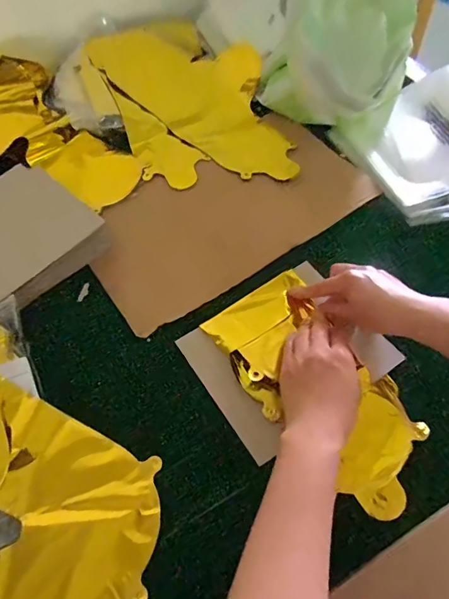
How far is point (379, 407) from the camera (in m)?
0.419
